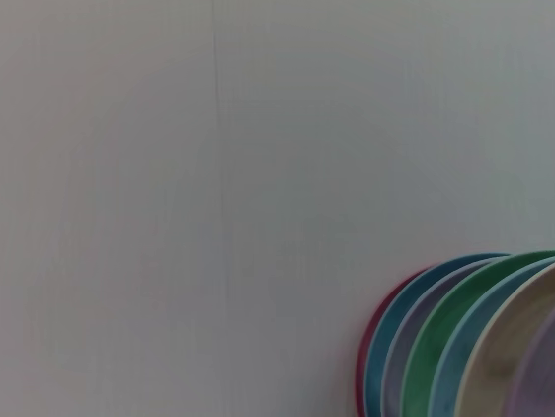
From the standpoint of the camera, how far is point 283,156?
468 mm

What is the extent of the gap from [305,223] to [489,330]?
0.201 meters

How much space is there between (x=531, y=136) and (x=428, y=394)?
25.1cm

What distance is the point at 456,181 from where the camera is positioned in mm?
475

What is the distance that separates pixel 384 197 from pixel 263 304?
12.6 cm

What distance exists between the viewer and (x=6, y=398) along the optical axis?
1.417ft

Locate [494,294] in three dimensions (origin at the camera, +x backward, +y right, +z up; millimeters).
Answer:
(-313, 111, -44)

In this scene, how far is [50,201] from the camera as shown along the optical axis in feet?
1.479

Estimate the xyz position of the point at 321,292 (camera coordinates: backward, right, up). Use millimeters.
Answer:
(-457, 33, -64)

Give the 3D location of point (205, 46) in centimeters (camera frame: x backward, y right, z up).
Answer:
(-47.4, -5.6, 12.7)

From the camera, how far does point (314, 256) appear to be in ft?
1.510

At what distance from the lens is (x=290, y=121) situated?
47.2cm

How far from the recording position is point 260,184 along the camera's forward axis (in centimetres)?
46.4

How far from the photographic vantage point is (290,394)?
448 mm

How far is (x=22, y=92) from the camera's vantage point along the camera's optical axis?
1.503 ft

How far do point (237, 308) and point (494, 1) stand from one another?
1.047 ft

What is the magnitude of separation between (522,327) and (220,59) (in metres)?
0.302

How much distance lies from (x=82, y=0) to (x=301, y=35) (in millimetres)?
173
